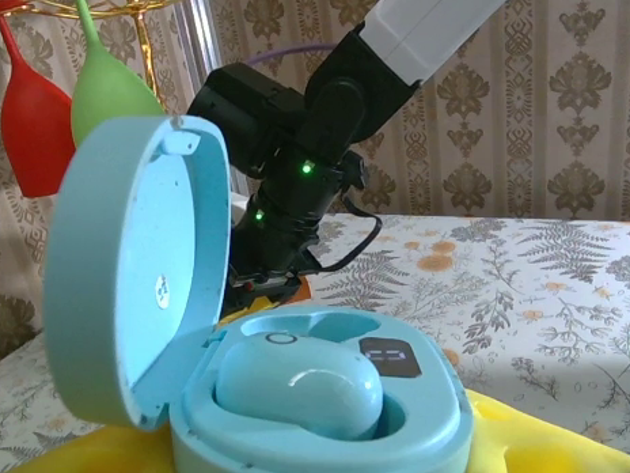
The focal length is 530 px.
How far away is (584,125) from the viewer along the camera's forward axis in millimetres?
657

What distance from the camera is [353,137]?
353mm

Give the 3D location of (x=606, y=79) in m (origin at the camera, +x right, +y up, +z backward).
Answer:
(0.348, 0.188, -0.624)

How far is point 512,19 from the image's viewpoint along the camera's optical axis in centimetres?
64.0

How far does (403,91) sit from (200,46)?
56.2cm

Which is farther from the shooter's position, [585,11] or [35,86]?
[585,11]

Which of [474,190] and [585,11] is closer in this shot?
[585,11]

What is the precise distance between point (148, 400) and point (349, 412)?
0.086 feet

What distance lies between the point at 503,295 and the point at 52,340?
0.52 meters

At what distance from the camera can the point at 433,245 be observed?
652mm

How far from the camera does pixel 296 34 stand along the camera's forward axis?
769 millimetres

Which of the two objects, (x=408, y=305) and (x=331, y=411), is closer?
(x=331, y=411)

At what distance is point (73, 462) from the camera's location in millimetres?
66

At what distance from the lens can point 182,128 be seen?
2.88 inches

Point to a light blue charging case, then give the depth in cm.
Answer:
(325, 454), 5.5 cm

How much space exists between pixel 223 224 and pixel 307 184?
289mm

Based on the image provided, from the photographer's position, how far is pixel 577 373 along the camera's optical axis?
413 mm

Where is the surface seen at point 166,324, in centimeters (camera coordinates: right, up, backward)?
(-2.4, -1.4, -8.6)
